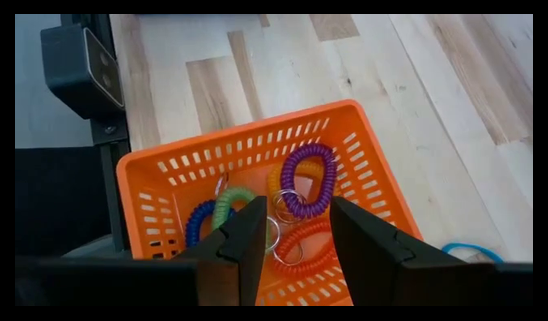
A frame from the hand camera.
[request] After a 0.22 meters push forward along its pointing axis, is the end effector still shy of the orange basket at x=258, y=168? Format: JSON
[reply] {"answer": false}
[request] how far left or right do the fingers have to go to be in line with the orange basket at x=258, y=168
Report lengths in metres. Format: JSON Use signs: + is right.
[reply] {"right_m": -0.023}
